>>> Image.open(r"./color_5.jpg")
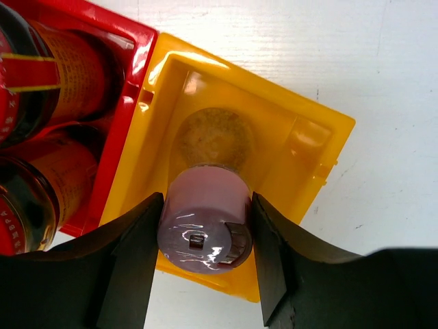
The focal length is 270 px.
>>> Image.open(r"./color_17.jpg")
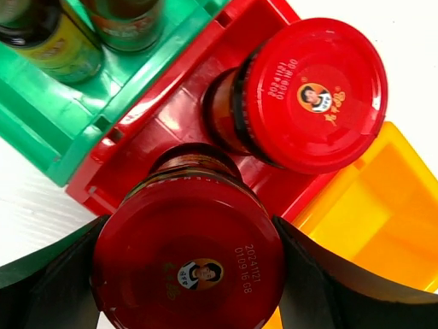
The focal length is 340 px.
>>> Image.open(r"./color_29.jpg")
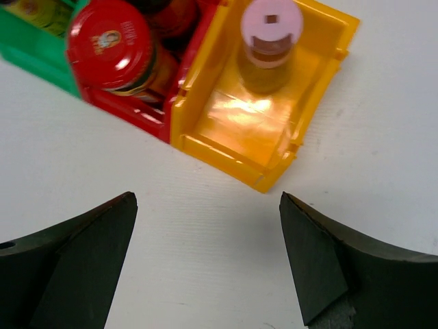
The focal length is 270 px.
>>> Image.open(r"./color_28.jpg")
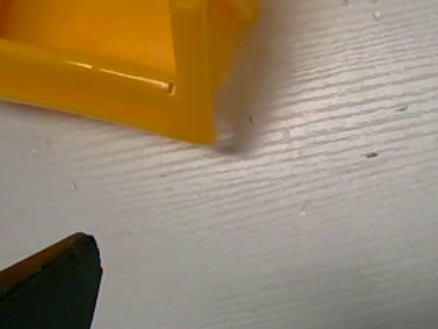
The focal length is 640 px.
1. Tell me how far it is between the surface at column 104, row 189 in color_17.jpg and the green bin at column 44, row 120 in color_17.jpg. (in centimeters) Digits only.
7.1
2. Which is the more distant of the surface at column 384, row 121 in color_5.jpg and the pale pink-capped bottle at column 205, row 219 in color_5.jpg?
surface at column 384, row 121 in color_5.jpg
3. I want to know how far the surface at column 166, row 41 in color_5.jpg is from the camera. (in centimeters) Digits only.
13.9
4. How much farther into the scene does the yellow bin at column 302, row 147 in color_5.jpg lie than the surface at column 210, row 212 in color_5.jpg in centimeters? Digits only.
6.7
